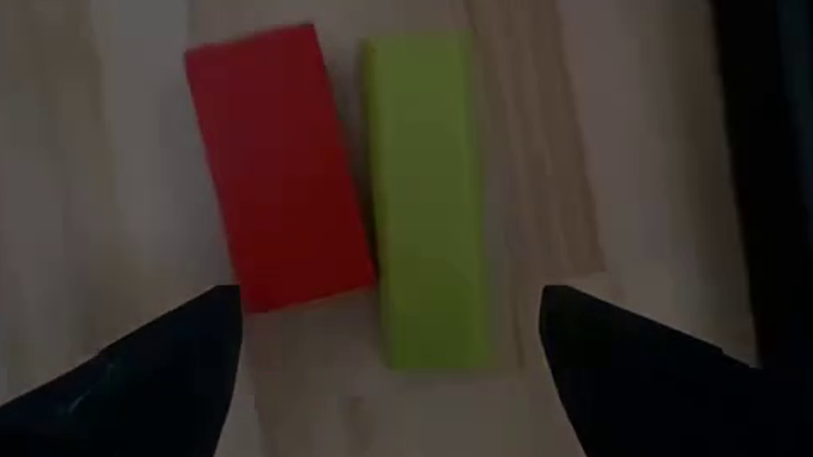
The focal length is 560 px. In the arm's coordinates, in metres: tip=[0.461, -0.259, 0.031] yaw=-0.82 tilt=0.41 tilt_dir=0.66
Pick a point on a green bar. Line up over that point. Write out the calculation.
Green bar: at (428, 196)
Where the gripper would land: (386, 297)
Offset right in the picture ≈ 0.010 m
Offset up in the picture ≈ 0.022 m
Picture right, in the arm's axes = (cos(yaw), sin(yaw)) = (cos(-0.82), sin(-0.82)) = (0.682, -0.731)
Picture up, in the arm's axes = (-sin(yaw), cos(yaw)) = (0.731, 0.682)
Move = offset right × picture right + offset up × picture up = 0.010 × (0.682, -0.731) + 0.022 × (0.731, 0.682) = (0.023, 0.008) m
Target = tip + move = (0.461, -0.259) + (0.023, 0.008) = (0.484, -0.251) m
Distance to move = √(0.023² + 0.008²) = 0.024 m
Lined up before the move (within 0.02 m)? 0.024 ≥ 0.02, so no
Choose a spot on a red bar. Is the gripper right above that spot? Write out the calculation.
Red bar: at (281, 169)
Where the gripper would land: (386, 297)
Offset right in the picture ≈ -0.023 m
Offset up in the picture ≈ 0.028 m
Picture right, in the arm's axes = (cos(yaw), sin(yaw)) = (cos(-0.82), sin(-0.82)) = (0.682, -0.731)
Picture up, in the arm's axes = (-sin(yaw), cos(yaw)) = (0.731, 0.682)
Move = offset right × picture right + offset up × picture up = -0.023 × (0.682, -0.731) + 0.028 × (0.731, 0.682) = (0.005, 0.036) m
Target = tip + move = (0.461, -0.259) + (0.005, 0.036) = (0.466, -0.223) m
Distance to move = √(0.005² + 0.036²) = 0.036 m
Lined up (within 0.02 m)? 0.036 ≥ 0.02, so no
